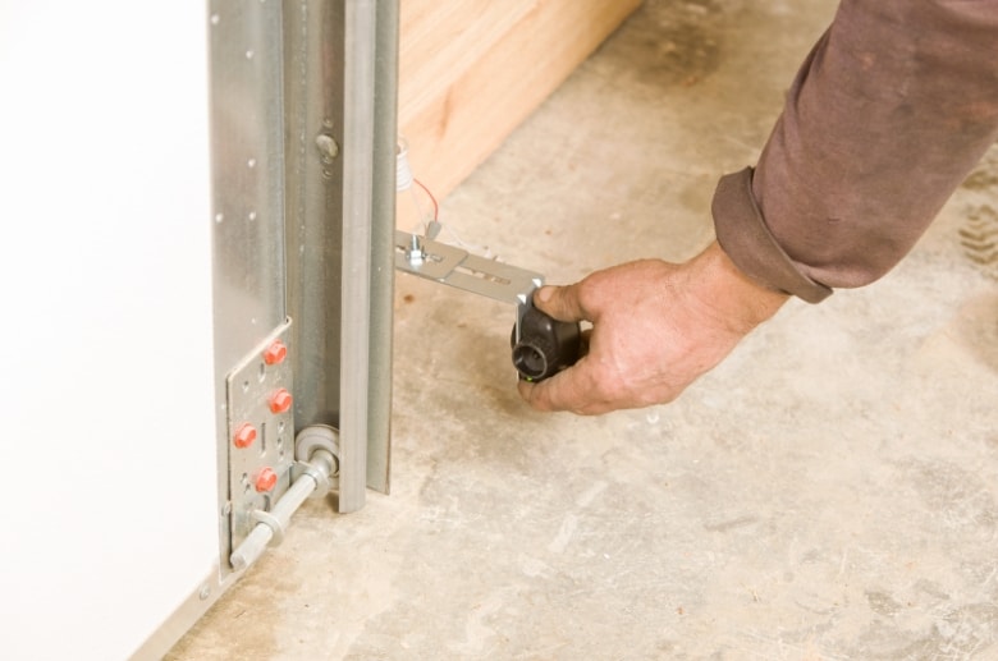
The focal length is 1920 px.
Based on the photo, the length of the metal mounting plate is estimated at 15 cm.
